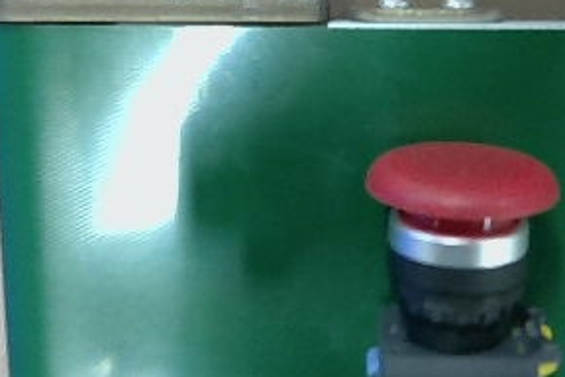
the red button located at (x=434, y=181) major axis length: 42 mm
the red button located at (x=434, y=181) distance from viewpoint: 198 mm
